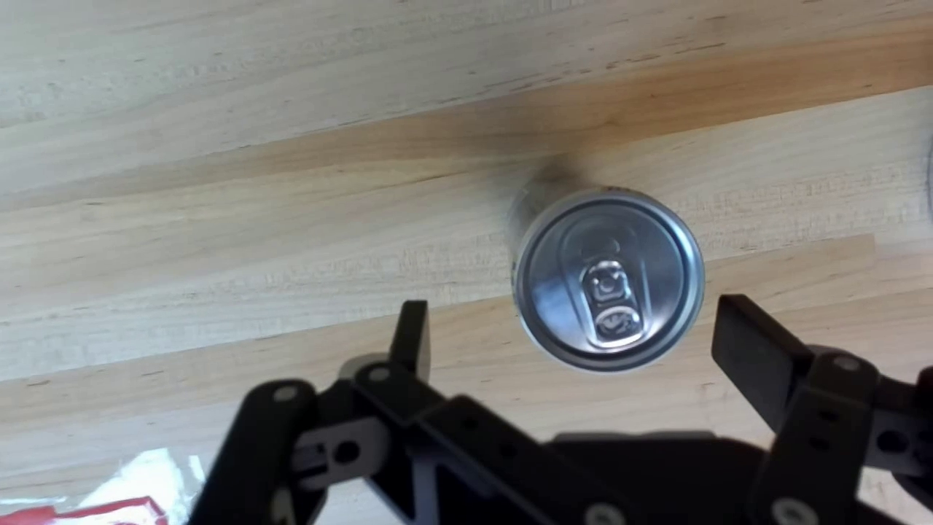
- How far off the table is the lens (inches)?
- 10.6 inches
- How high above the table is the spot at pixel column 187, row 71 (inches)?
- 0.0 inches
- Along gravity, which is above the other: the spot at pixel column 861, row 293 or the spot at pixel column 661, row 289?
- The spot at pixel column 661, row 289
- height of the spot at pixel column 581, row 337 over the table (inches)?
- 4.7 inches
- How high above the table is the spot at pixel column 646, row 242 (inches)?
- 4.7 inches
